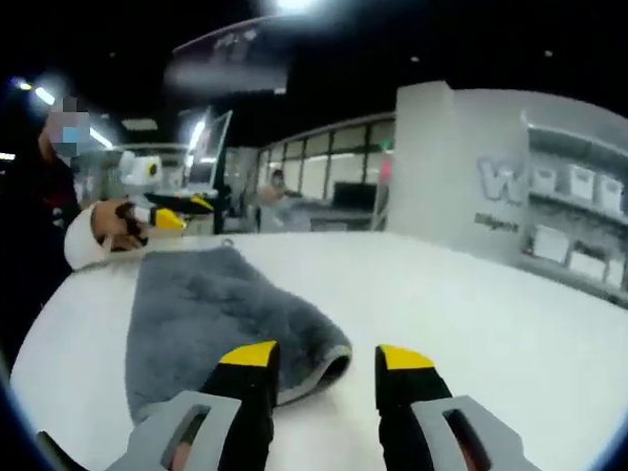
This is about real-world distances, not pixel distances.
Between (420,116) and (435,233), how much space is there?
5.082ft

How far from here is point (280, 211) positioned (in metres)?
2.640

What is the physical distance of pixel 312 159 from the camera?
516.7cm

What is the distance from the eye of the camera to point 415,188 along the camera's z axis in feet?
8.472

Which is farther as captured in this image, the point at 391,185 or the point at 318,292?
the point at 391,185

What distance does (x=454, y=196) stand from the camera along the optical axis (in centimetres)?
221.8

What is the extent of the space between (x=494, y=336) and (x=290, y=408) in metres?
0.272

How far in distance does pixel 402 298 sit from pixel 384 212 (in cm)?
264.9

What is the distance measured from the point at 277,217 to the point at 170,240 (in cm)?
218.9

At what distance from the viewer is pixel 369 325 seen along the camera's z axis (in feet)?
0.799

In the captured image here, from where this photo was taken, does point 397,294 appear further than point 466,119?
No

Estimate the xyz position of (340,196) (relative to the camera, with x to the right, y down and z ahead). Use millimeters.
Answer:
(518, -771, 4348)

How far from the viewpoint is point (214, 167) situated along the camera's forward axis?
556 millimetres

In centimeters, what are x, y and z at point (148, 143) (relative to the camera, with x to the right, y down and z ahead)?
(-426.6, -241.5, 416.3)

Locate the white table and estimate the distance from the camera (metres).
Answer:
(475, 298), 0.325 metres

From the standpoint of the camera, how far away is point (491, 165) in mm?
1812

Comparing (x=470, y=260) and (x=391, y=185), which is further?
(x=391, y=185)

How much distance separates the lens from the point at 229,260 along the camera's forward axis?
328mm
